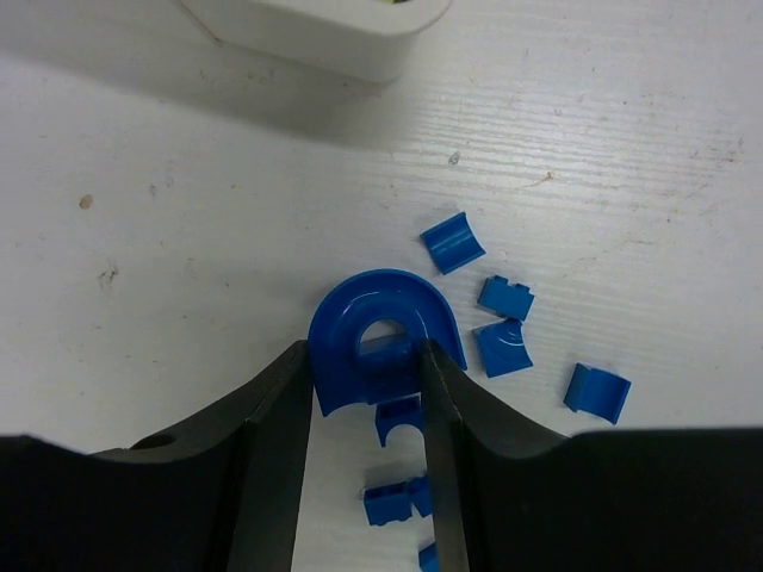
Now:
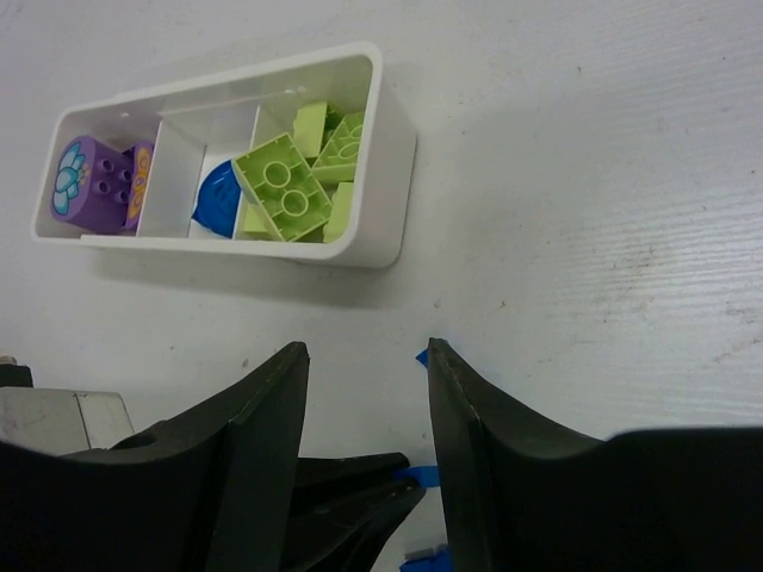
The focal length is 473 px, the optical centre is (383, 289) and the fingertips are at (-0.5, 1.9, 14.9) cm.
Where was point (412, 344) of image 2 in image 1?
[406, 213]
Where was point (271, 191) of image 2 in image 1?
out of view
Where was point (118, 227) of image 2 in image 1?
out of view
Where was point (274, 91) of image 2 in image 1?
out of view
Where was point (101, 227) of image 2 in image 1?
out of view
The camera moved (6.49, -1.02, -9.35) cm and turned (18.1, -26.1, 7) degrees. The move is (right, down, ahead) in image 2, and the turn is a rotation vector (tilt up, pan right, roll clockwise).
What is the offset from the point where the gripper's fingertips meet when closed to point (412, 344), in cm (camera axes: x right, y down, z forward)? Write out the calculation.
Match in image 1: (406, 213)
Lens distortion: small
Corrected for the turn = (406, 213) rotated by (-18.1, 26.1, -7) degrees = (644, 349)
Parallax in x = 644 - 412 = 232 px
Pixels from centre = 644 - 383 = 261 px
Depth = (focal length · move right - pixels from centre · move ahead) / parallax = (473 · 6.49 - 261 · (-9.35)) / 232 = (3069.77 - (-2440.35)) / 232 = 5510.12 / 232 = 23.8 cm
Right of the camera = (x - centre x) · depth / focal length = (412 - 383) · 23.8 / 473 = 1.5 cm
Down from the camera = (y - centre y) · depth / focal length = (344 - 289) · 23.8 / 473 = 2.8 cm
From the fingertips = (right, down, depth) - fingertips = (1.5, 2.8, 23.8) - (-0.5, 1.9, 14.9) = (2.0, 0.9, 8.9) cm
If I closed now, would that point be between the fingertips? no
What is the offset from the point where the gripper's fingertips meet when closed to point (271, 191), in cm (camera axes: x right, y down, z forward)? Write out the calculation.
Match in image 1: out of view, so can't triangulate
Depth ≈ 23.2 cm
Right of the camera = (x - centre x) · depth / focal length = (271 - 383) · 23.2 / 473 = -5.5 cm
Down from the camera = (y - centre y) · depth / focal length = (191 - 289) · 23.2 / 473 = -4.8 cm
From the fingertips = (right, down, depth) - fingertips = (-5.5, -4.8, 23.2) - (-0.5, 1.9, 14.9) = (-5.0, -6.7, 8.3) cm
If I closed now, would that point be between the fingertips? no
